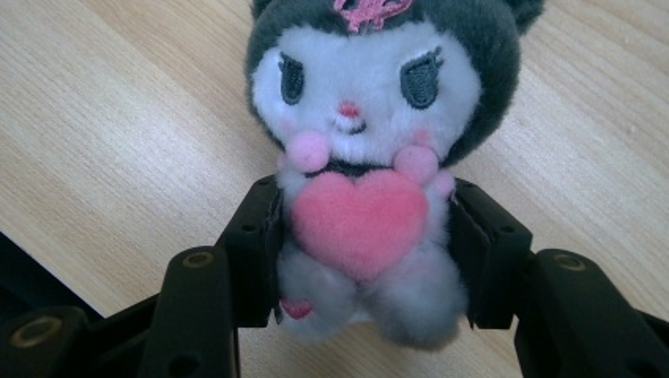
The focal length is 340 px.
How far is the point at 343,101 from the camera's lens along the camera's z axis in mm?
68

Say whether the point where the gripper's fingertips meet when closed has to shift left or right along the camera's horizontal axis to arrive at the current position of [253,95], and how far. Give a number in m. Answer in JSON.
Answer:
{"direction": "left", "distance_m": 0.027}

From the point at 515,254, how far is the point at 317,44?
0.058 meters

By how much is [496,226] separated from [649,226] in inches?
4.17

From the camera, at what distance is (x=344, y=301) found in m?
0.070

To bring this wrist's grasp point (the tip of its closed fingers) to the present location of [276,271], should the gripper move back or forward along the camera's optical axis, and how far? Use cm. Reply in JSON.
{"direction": "back", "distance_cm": 3.5}

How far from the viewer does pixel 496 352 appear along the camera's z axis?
13.4 centimetres

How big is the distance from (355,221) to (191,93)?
0.101 m

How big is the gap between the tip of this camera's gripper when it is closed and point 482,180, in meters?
0.053

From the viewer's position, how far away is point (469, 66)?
6.4 centimetres

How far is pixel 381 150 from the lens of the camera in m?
0.069

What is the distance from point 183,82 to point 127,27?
0.103 ft

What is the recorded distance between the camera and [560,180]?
131 millimetres

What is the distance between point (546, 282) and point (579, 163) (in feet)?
0.308

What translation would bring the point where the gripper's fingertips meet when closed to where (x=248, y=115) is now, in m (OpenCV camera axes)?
(-0.042, -0.035, 0.021)

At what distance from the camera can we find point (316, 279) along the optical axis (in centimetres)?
7.0

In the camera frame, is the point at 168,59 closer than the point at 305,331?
No

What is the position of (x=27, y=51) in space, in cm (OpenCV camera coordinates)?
(-12.2, -5.5, 13.5)

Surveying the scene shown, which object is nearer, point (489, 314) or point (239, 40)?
point (489, 314)

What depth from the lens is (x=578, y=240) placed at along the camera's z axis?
13.2 cm

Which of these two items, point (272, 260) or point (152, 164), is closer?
point (272, 260)

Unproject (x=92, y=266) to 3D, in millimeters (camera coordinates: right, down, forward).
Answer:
(-98, 32, 137)

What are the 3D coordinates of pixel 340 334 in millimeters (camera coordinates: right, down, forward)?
(2, 58, 135)

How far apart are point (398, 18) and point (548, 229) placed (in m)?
0.109

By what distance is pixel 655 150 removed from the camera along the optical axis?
130 millimetres
